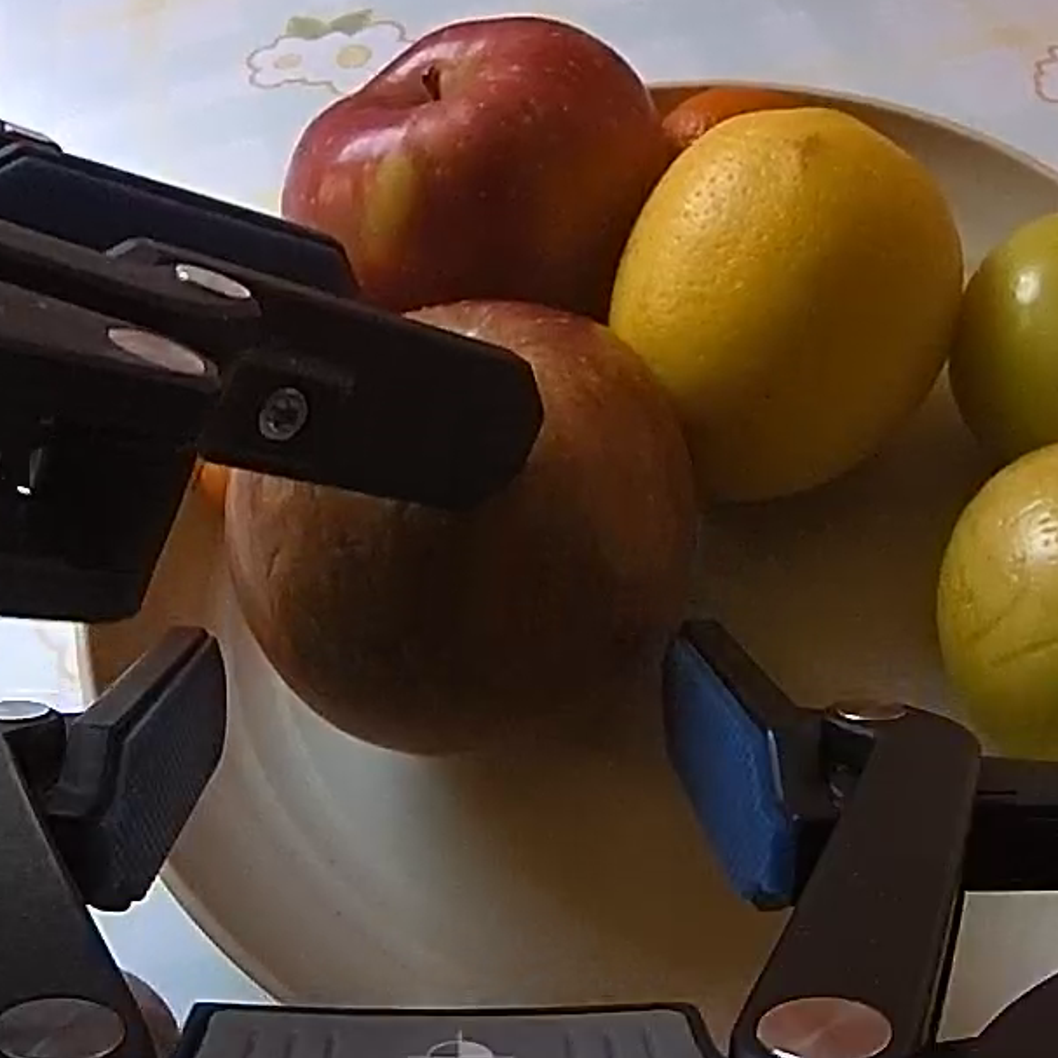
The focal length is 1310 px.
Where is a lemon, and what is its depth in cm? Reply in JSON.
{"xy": [788, 271], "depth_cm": 18.5}
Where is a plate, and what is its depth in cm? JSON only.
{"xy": [352, 877], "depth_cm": 18.6}
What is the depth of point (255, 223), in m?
0.170
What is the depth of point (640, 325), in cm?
19.8
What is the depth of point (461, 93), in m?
0.215
